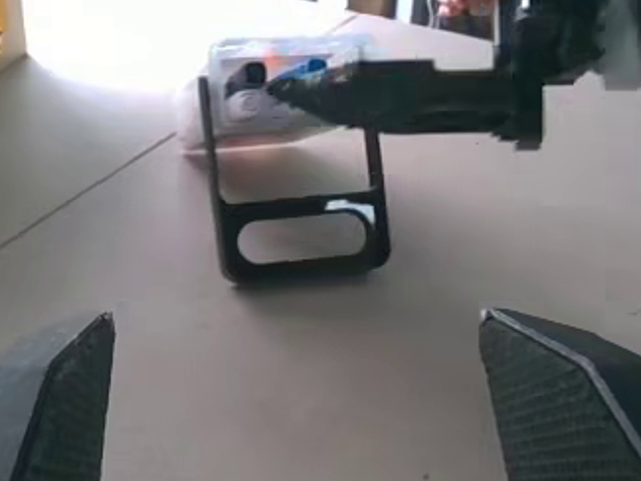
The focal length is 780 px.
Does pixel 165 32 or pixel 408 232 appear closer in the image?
pixel 408 232

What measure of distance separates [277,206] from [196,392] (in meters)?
0.08

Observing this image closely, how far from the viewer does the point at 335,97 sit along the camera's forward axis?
0.892ft

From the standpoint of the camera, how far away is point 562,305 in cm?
33.3

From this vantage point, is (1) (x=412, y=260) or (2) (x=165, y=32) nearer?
(1) (x=412, y=260)

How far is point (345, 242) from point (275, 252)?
3.0 centimetres

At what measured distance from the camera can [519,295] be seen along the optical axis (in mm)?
335

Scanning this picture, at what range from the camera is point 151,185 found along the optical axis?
14.77 inches

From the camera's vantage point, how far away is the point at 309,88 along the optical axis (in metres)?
0.28

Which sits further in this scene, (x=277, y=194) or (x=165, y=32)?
(x=165, y=32)

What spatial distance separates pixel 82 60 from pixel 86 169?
14.2cm

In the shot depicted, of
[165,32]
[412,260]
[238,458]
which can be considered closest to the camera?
[238,458]

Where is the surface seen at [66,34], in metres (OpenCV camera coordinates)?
(-0.173, -0.141, 0.529)

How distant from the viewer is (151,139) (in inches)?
16.24

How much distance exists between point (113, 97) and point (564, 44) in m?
0.27

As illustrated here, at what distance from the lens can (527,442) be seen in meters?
0.09

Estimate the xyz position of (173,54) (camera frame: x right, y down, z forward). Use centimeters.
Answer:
(-9.7, -12.2, 51.6)

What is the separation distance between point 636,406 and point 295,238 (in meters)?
0.26

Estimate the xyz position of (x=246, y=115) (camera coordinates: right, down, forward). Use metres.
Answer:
(-0.029, -0.047, 0.301)

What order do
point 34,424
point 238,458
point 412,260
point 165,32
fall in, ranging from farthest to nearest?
point 165,32 > point 412,260 > point 238,458 > point 34,424

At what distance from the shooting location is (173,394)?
26.6 cm

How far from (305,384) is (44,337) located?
0.20 m

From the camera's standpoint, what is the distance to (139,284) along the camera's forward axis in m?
0.31
